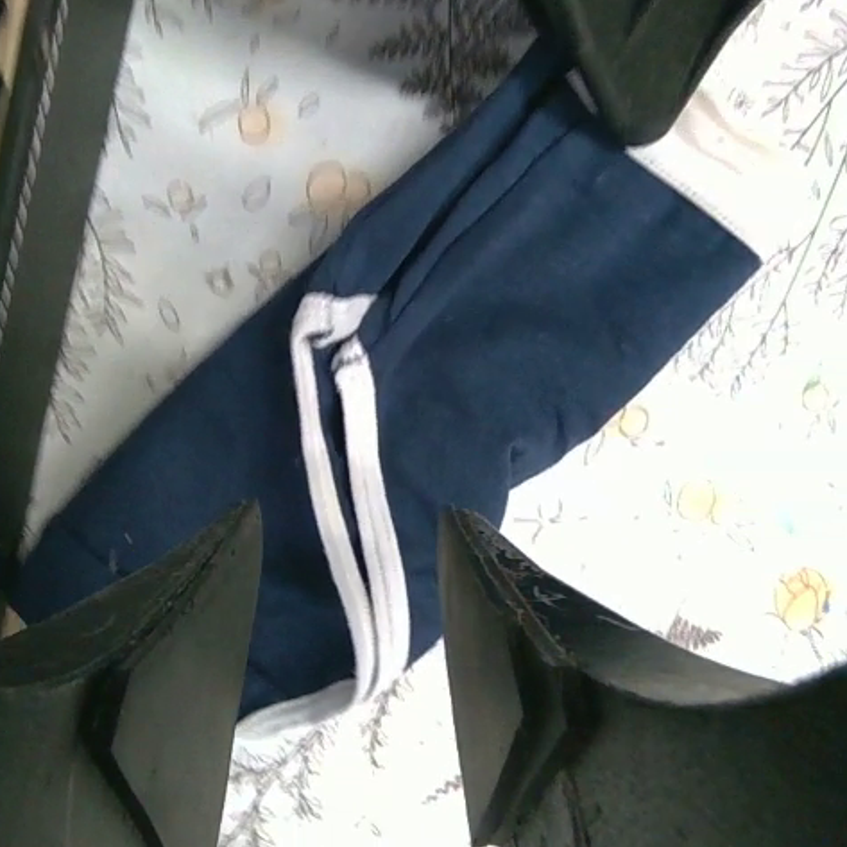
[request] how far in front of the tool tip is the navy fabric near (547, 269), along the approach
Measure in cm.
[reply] 6.8 centimetres in the pointing direction.
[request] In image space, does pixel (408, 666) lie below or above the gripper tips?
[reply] In the picture, pixel (408, 666) is below the gripper tips.
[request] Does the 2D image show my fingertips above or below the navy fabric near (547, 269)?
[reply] In the 2D image, the fingertips are below the navy fabric near (547, 269).
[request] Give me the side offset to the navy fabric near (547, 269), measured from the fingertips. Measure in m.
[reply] For the navy fabric near (547, 269): 0.049 metres right.
